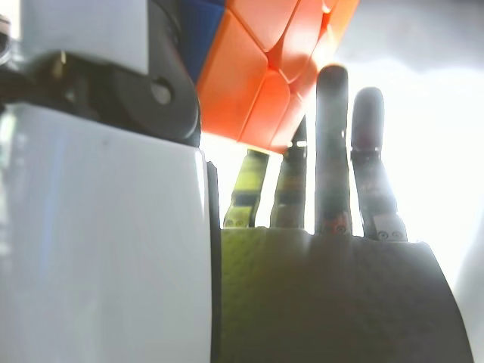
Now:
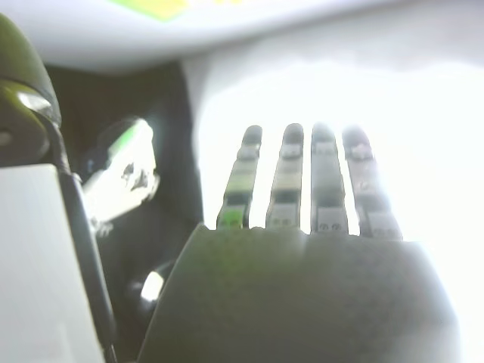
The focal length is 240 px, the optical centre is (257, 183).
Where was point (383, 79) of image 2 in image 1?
[346, 60]
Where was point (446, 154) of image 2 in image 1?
[386, 146]
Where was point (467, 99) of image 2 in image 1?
[414, 99]
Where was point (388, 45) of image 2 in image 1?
[359, 27]
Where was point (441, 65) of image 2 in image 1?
[400, 61]
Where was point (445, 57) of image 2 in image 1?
[405, 54]
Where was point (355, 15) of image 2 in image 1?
out of view
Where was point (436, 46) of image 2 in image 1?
[400, 41]
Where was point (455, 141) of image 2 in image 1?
[396, 135]
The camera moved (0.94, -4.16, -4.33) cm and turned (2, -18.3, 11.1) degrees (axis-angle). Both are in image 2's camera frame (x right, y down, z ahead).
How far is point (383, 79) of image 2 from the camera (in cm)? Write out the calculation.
Same point in image 1: (346, 60)
Lens distortion: small
With the camera's turn undone = (346, 60) rotated by (-2, 18.3, -11.1) degrees = (414, 25)
Disparity in y = 25 − 79 = -54 px
Pixels from centre = 25 − 183 = -158 px
Depth = (focal length × move down − pixels from centre × move ahead) ÷ disparity = (240 × (-4.16) − (-158) × (-4.33)) ÷ (-54) = (-998.4 − 684.14) ÷ (-54) = -1682.54 ÷ (-54) = 31.2 cm
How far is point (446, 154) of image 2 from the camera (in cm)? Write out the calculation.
Same point in image 1: (386, 146)
Lens distortion: too large to triangulate
Depth ≈ 28.1 cm
